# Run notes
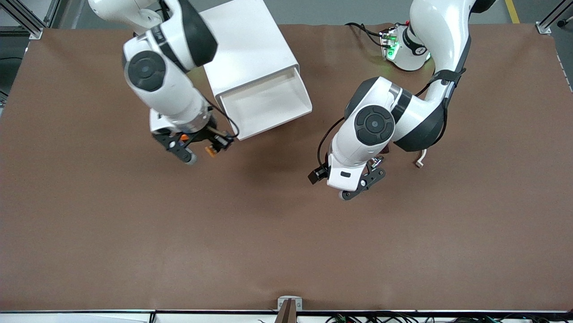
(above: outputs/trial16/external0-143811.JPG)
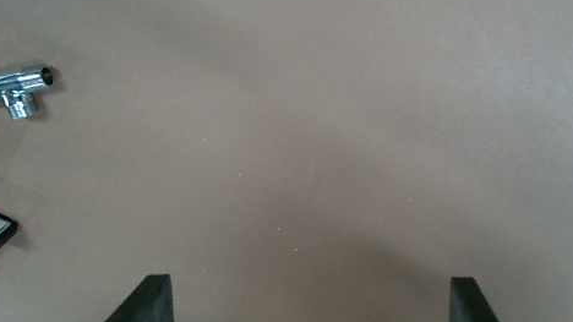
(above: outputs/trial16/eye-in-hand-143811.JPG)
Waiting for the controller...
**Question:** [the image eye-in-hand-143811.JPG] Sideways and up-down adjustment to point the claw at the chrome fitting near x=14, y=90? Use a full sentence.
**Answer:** For the TCP to aim directly at the chrome fitting near x=14, y=90, the required in-plane correction is 0.239 metres left and 0.071 metres up.

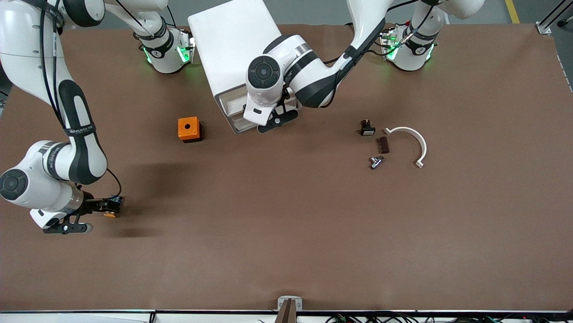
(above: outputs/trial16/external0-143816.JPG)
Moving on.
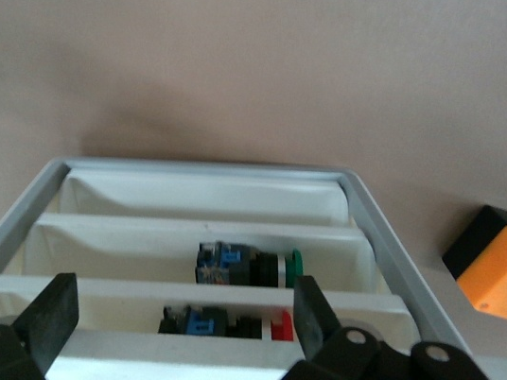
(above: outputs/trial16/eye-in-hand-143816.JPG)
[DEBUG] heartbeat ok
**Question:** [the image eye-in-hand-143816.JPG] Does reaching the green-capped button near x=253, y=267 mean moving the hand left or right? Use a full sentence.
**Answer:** The side of the gripper that the green-capped button near x=253, y=267 is on is the right.

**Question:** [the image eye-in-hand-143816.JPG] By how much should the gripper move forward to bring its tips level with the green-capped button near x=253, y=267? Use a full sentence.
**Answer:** Along the gripper's pointing direction, the green-capped button near x=253, y=267 lies ahead of the fingertips by 0.103 metres.

